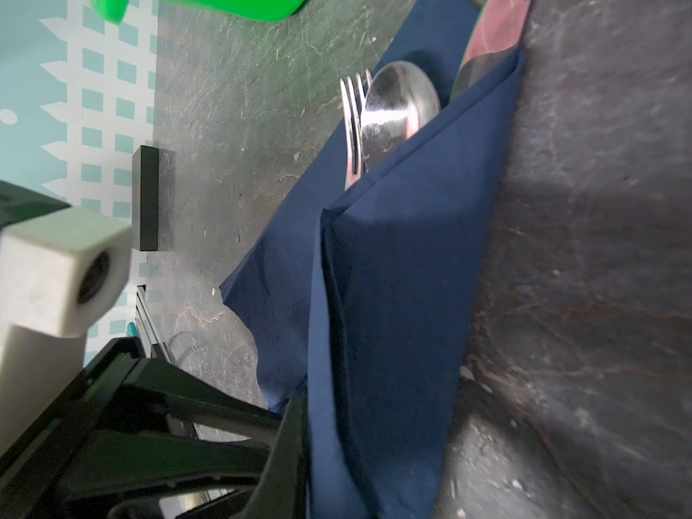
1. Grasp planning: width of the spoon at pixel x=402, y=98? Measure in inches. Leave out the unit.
1.2
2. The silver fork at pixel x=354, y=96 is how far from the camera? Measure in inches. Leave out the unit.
5.2
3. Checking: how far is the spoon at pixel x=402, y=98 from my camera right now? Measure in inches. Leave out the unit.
4.1
